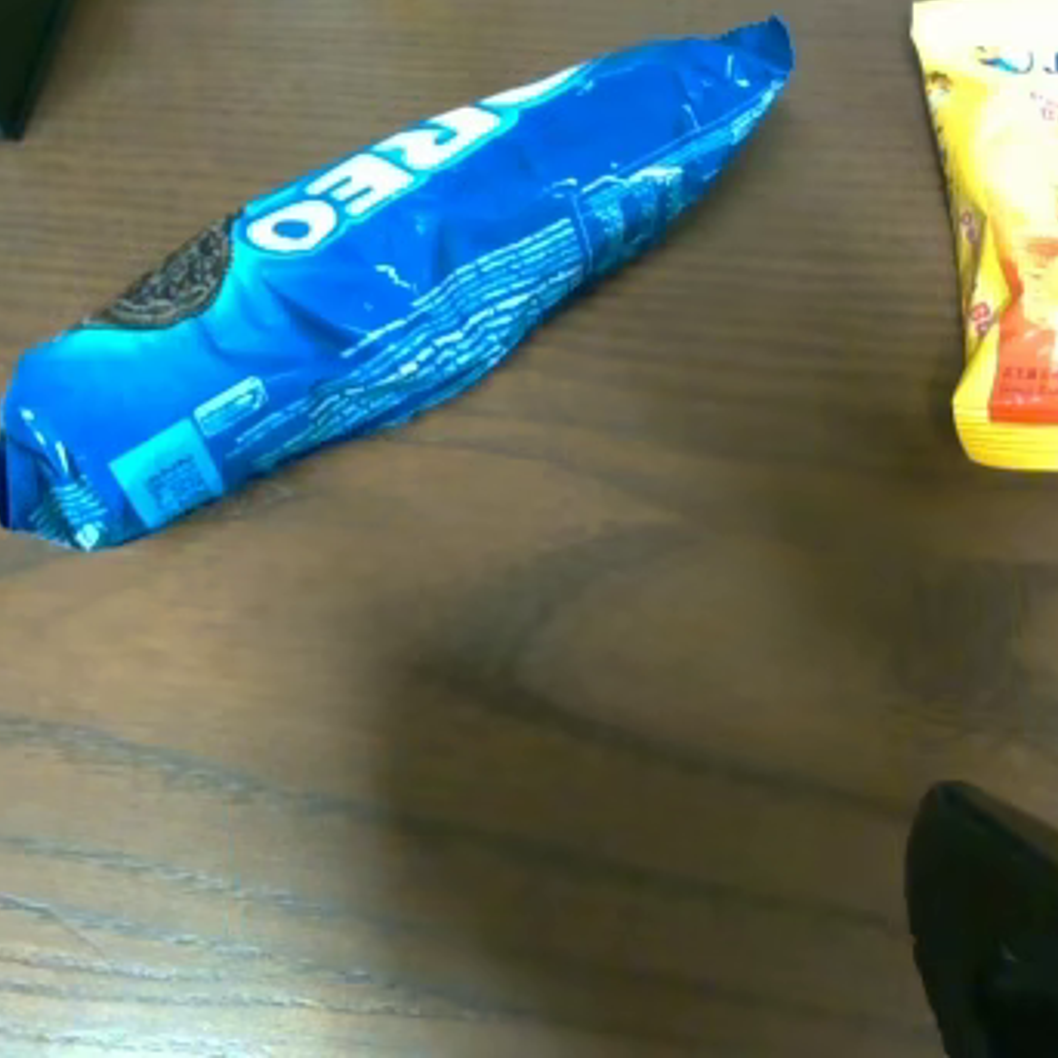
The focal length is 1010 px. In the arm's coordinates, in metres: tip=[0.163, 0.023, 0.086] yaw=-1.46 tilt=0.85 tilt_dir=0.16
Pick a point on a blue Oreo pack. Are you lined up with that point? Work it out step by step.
Blue Oreo pack: at (393, 257)
Going straight down, the gripper lands at: (438, 904)
Offset right in the picture ~ -0.006 m
Offset up in the picture ~ 0.114 m
Picture right, in the arm's axes = (cos(yaw), sin(yaw)) = (cos(-1.46), sin(-1.46)) = (0.111, -0.994)
Picture up, in the arm's axes = (-sin(yaw), cos(yaw)) = (0.994, 0.111)
Move = offset right * picture right + offset up * picture up = -0.006 * (0.111, -0.994) + 0.114 * (0.994, 0.111) = (0.113, 0.019) m
New position = tip + move = (0.163, 0.023) + (0.113, 0.019) = (0.276, 0.042) m
Distance to move = sqrt(0.113**2 + 0.019**2) = 0.115 m
Lined up (within 0.02 m)? 0.115 >= 0.02, so no
